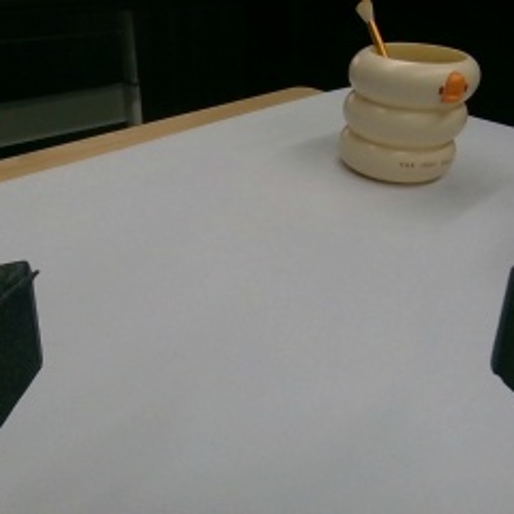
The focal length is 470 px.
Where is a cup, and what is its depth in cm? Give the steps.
Position in the image: (412, 86)
Endpoints: (346, 103), (464, 121)
Size in pixels = sqrt((464 - 346)^2 + (121 - 103)^2) = 119 px
True size ≈ 9.6 cm
Distance = focal length * true size / size in pixels = 470 * 9.6 / 119 = 37.9 cm
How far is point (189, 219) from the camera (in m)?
0.354
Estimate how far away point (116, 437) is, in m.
0.199
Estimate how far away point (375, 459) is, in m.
0.192
